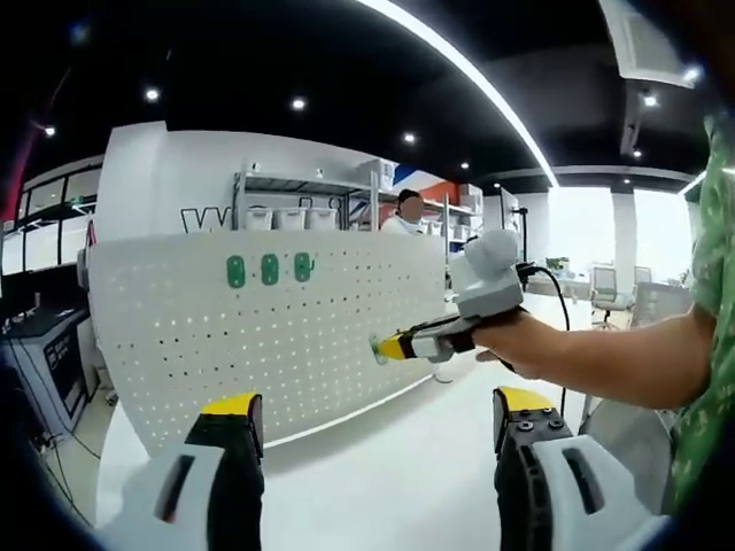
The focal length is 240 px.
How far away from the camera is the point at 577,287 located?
2534mm

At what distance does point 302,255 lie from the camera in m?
0.359

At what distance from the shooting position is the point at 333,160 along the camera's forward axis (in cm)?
298.3

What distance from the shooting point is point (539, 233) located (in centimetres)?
462.5

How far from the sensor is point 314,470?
0.297 meters

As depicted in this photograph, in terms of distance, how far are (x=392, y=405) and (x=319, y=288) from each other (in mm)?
315

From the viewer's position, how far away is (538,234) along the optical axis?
15.242 feet

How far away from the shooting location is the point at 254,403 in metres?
0.093

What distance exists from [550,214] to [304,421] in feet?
19.994

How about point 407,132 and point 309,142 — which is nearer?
point 309,142

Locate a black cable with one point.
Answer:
(564,307)

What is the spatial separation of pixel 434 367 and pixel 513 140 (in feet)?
13.357

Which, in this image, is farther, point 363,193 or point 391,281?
point 363,193

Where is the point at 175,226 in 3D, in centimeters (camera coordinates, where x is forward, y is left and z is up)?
(183.7, 204.3, 56.1)

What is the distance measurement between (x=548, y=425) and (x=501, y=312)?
0.162 m

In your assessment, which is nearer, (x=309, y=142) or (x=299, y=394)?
(x=299, y=394)

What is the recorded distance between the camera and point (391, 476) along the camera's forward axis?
288mm

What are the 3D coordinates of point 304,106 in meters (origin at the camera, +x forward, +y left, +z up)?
(2.206, 0.797, 2.035)
